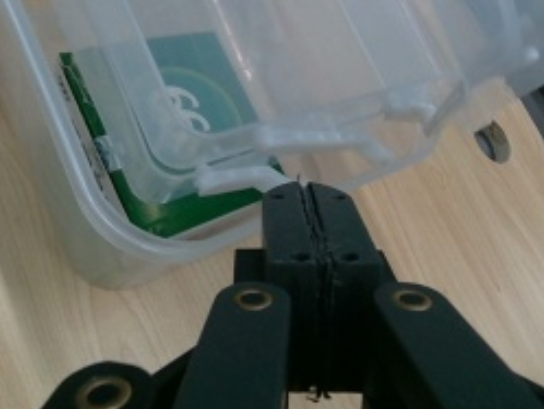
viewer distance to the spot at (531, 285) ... 40.8 cm
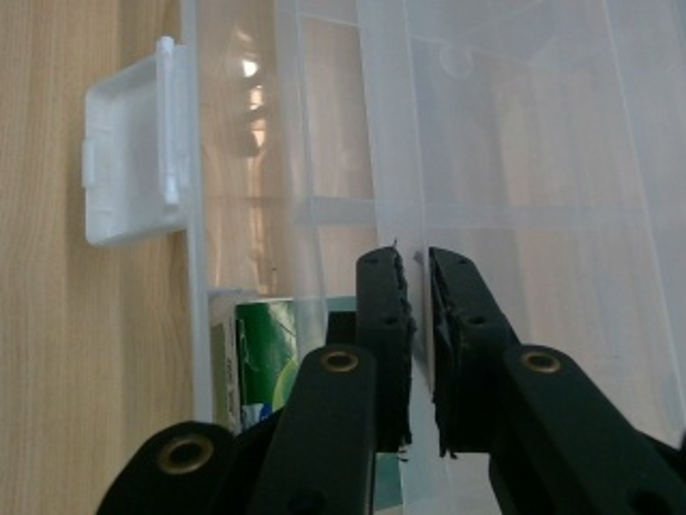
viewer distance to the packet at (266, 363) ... 17.1 cm
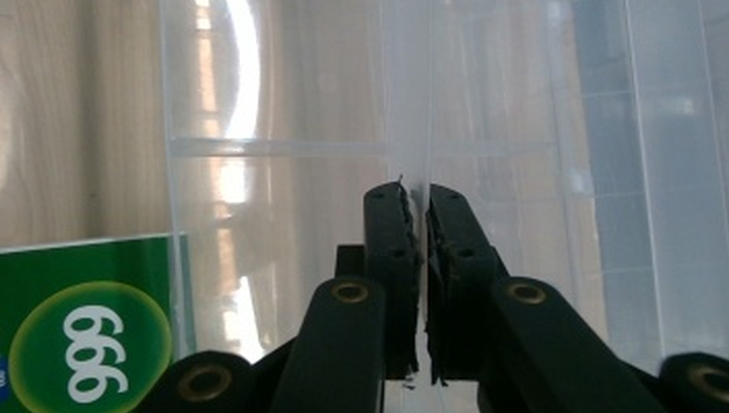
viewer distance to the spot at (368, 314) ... 6.8 cm
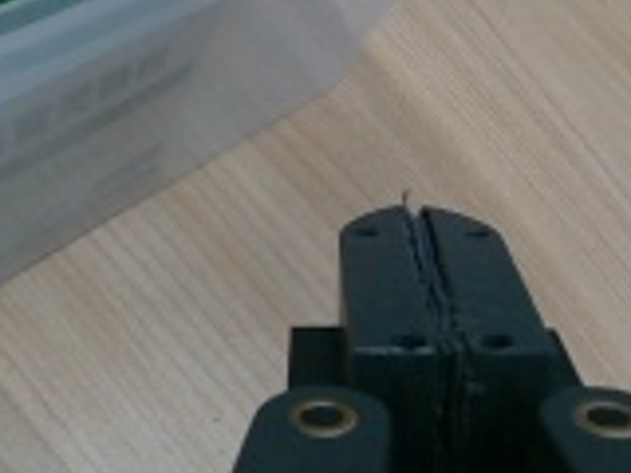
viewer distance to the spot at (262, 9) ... 18.2 cm
